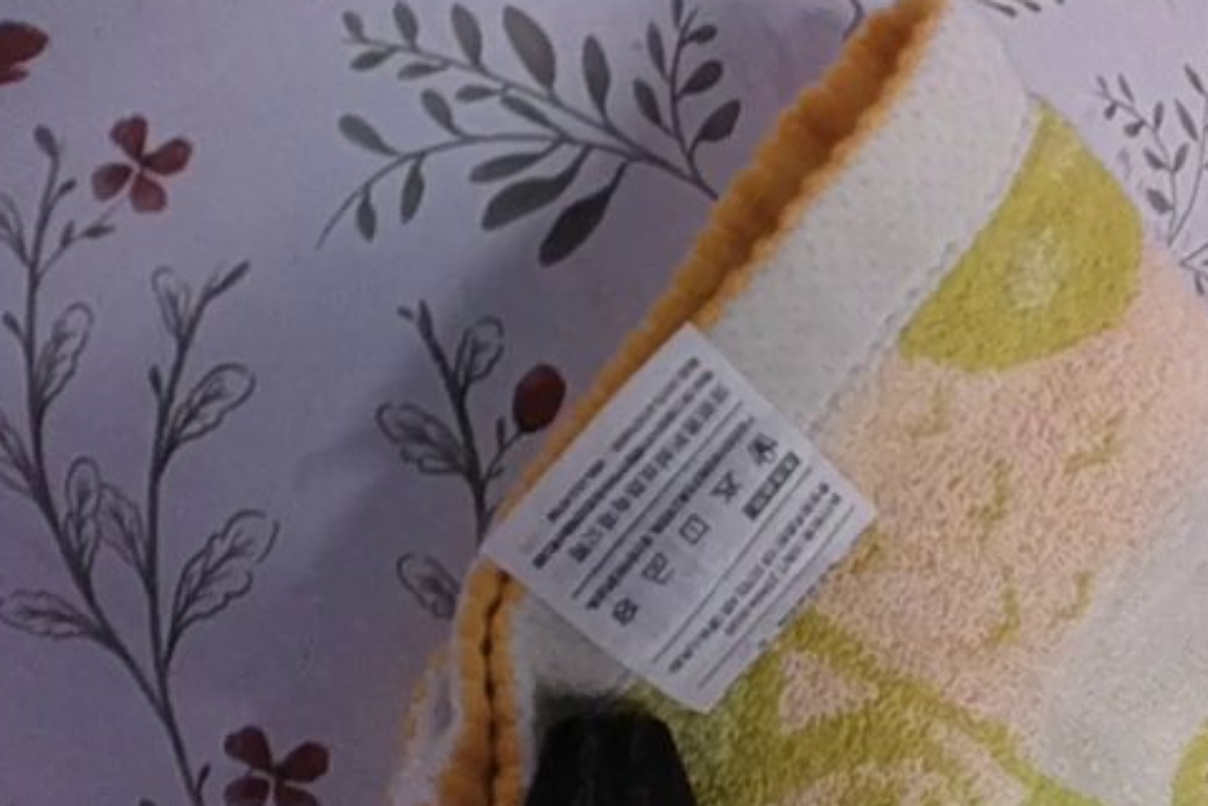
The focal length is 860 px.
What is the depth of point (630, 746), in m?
0.083
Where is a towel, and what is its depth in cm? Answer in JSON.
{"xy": [1098, 691], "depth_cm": 10.4}
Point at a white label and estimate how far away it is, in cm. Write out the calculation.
Pixel: (693, 519)
Edge pixels: (589, 635), (783, 415)
Size in pixels = sqrt((783 - 589)**2 + (635 - 415)**2) = 293 px
True size ~ 3.1 cm
Distance = focal length * true size / size in pixels = 860 * 3.1 / 293 = 9.1 cm
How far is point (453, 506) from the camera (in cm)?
9.7
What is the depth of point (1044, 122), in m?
0.103
